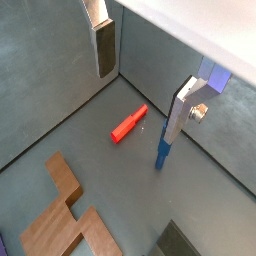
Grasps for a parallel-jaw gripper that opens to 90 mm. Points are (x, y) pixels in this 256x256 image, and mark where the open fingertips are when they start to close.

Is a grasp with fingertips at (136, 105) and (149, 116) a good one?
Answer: No

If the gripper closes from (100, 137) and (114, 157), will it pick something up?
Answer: No

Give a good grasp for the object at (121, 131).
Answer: [[121, 118], [140, 130]]

